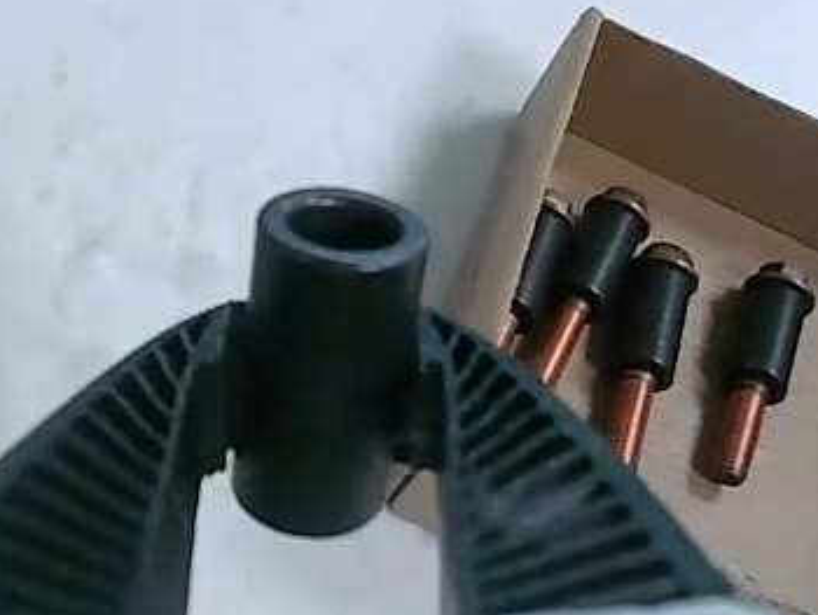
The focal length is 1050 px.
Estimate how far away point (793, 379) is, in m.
0.31
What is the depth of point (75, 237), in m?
0.28
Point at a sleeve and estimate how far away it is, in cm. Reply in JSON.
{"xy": [337, 356], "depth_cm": 12.1}
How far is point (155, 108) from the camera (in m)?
0.31
